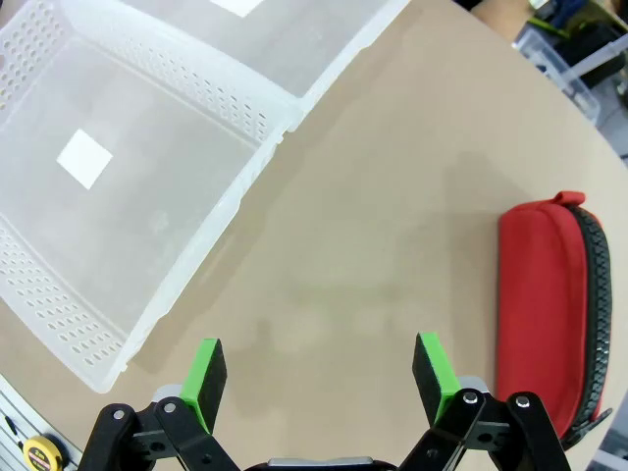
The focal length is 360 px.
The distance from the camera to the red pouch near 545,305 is 234 mm.
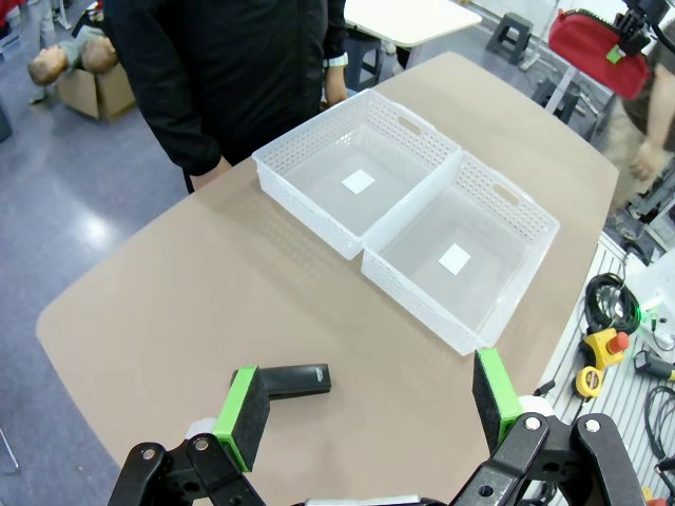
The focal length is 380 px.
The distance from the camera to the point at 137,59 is 447 mm.
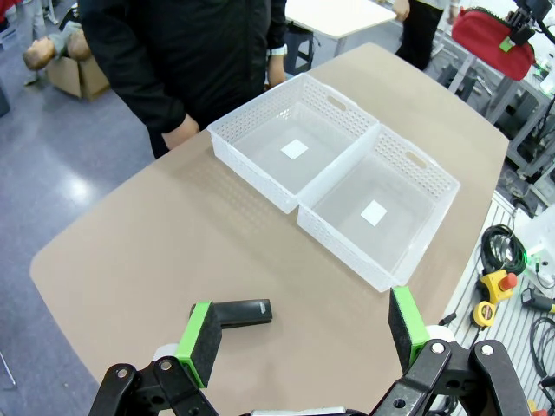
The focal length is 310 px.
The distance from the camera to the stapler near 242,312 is 420 mm.
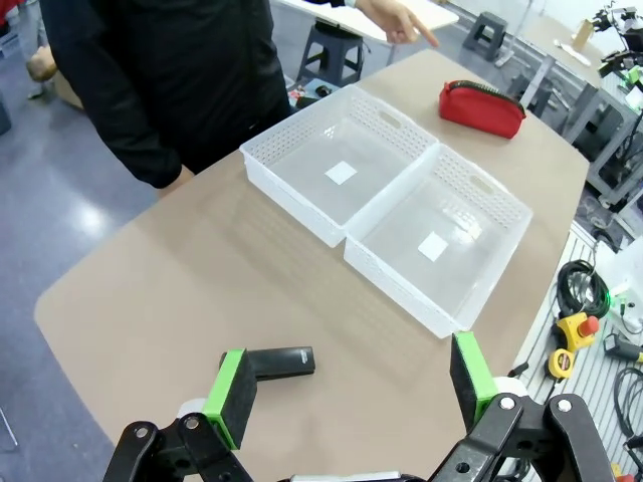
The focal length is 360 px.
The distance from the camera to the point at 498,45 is 2919 mm.
